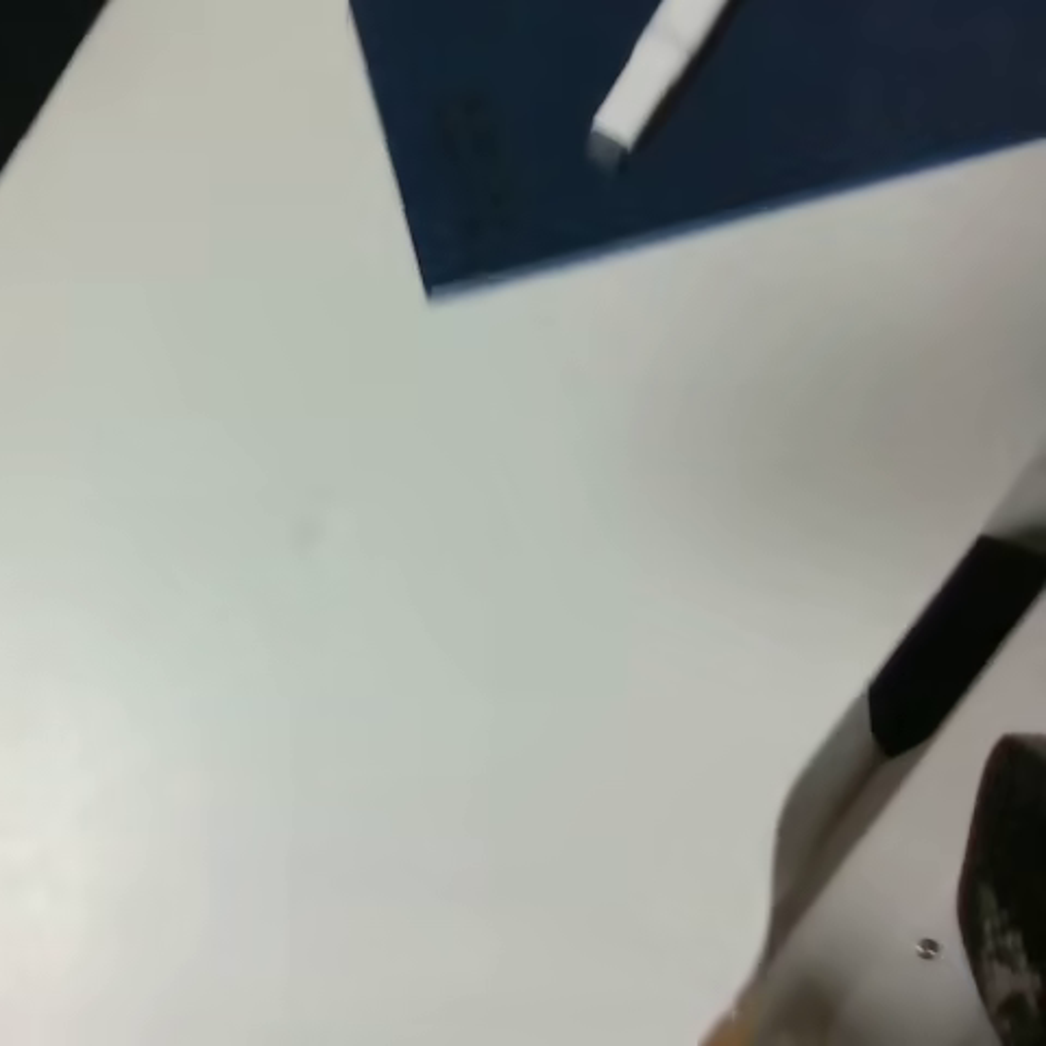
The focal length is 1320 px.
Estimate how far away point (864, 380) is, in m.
0.402
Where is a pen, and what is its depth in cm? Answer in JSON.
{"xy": [659, 77], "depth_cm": 39.5}
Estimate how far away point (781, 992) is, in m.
0.395
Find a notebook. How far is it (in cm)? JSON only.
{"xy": [700, 107], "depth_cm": 40.1}
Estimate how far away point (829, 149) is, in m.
0.399
